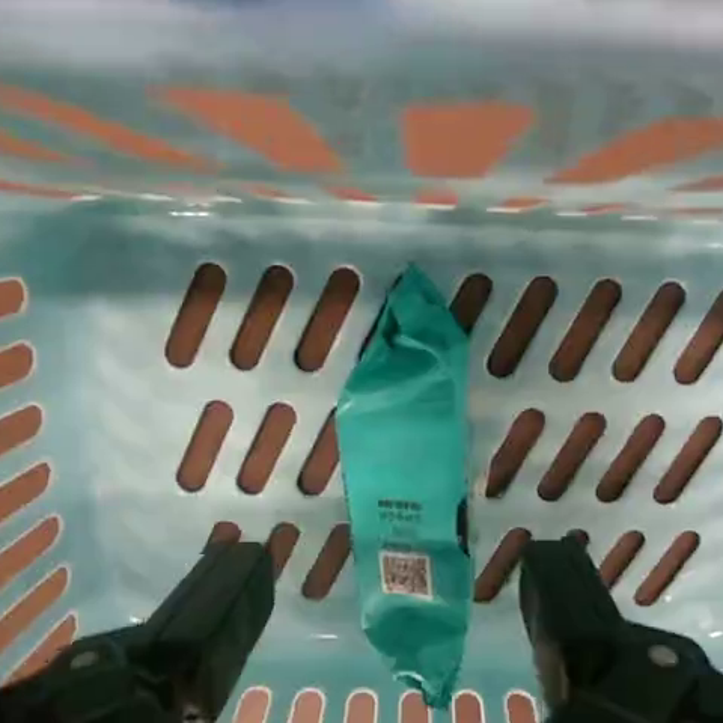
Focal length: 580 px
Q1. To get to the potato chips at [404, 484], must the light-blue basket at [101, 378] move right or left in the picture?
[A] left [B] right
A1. [B] right

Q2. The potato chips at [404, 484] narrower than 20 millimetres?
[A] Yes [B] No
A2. [B] No

